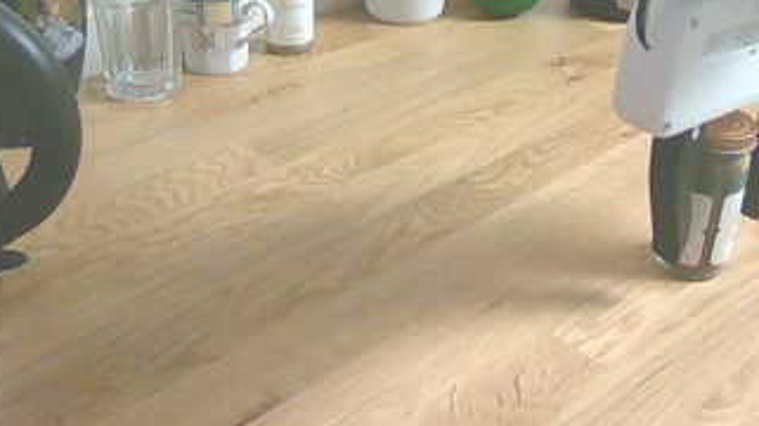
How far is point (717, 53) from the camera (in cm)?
49.2
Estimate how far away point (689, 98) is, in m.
0.489
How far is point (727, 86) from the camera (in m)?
0.509
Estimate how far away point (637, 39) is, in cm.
48.3
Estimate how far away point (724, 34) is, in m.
0.495
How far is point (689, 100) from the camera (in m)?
0.490
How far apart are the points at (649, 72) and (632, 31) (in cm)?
2.3
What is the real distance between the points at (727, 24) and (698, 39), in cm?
2.8
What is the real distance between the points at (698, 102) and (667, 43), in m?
0.047
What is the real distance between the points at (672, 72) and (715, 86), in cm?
4.3
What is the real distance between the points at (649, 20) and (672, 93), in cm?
4.1
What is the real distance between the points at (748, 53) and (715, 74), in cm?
3.0
